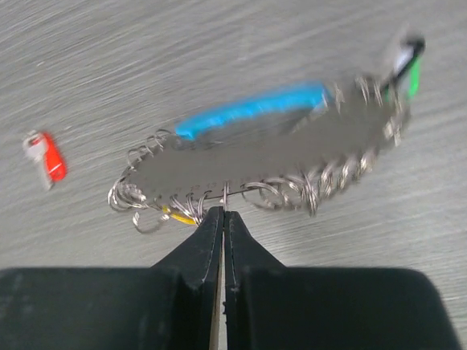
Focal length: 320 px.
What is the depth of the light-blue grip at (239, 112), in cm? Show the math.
Physical size ≈ 12.4 cm
Endpoints: (175, 129), (327, 90)
Apparent size = √((327 - 175)² + (129 - 90)²) = 157 px
Depth = focal length · physical size / apparent size = 320 · 12.4 / 157 = 25.3 cm
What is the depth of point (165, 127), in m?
0.266
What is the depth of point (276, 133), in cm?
24.3
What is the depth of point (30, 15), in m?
0.282
